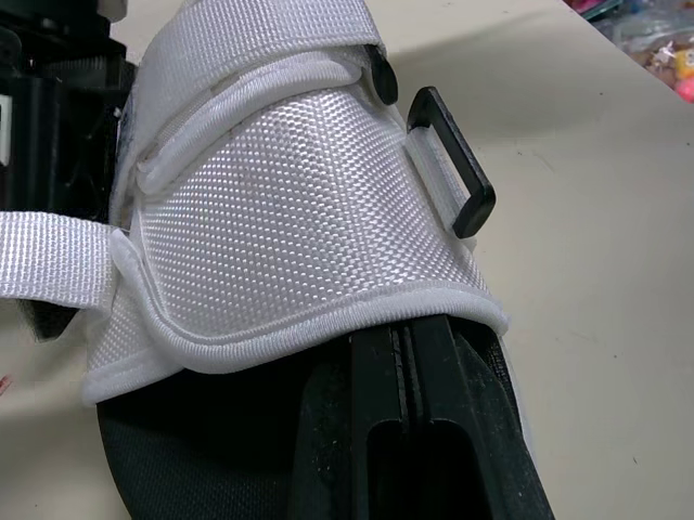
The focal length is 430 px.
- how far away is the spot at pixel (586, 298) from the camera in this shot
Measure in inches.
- 4.4 in.
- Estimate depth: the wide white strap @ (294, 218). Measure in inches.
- 3.1 in.
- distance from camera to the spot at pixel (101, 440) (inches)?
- 4.3 in.
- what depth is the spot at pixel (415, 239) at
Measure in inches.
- 3.2 in.
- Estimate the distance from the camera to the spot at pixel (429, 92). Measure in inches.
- 3.8 in.
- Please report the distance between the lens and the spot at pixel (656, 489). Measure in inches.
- 3.3 in.
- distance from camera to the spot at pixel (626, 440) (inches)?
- 3.5 in.
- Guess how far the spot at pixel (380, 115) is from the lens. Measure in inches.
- 3.8 in.
